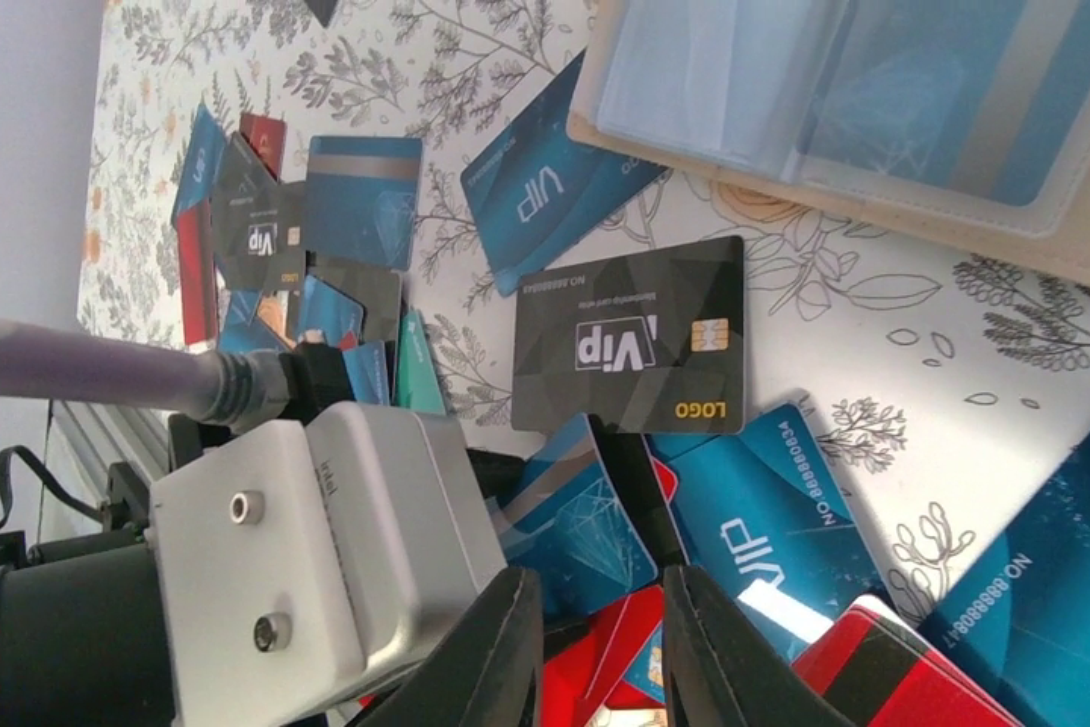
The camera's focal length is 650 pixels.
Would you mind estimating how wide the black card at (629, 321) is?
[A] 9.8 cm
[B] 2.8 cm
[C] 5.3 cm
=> [C] 5.3 cm
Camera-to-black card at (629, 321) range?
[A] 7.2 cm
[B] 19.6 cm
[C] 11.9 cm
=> [B] 19.6 cm
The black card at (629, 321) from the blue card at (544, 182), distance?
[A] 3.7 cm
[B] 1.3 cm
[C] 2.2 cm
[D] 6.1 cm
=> [D] 6.1 cm
